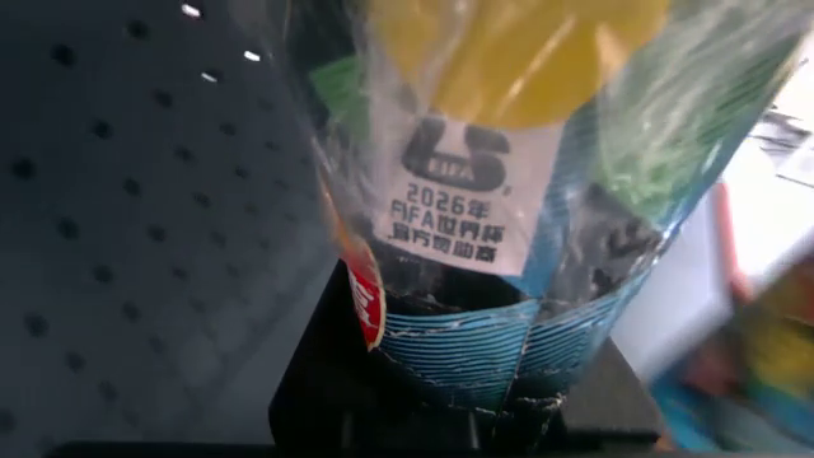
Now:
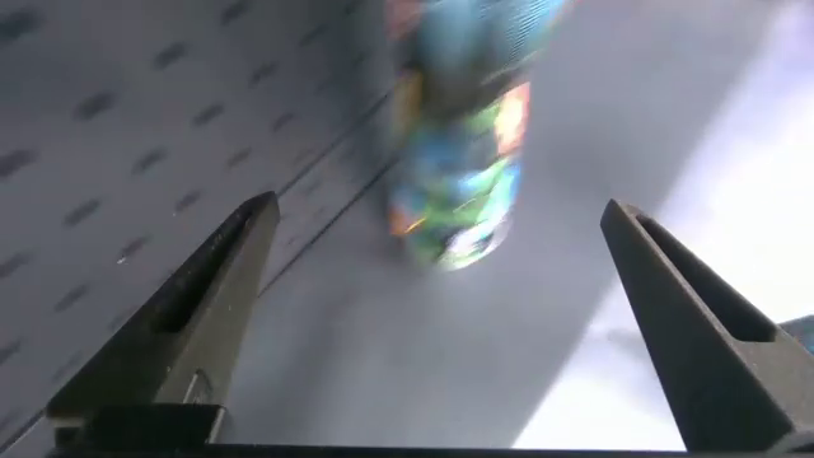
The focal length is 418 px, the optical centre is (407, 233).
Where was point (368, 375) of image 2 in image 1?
out of view
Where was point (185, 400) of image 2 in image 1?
on the gripper
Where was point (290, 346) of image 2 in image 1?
out of view
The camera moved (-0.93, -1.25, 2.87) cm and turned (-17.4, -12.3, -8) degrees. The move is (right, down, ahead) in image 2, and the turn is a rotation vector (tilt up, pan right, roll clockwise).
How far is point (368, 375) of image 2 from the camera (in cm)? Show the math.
Match in image 1: out of view, so can't triangulate
Depth ≈ 21.3 cm
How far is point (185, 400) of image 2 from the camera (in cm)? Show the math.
Match in image 1: it moves with the camera, so can't triangulate
Depth ≈ 7.3 cm
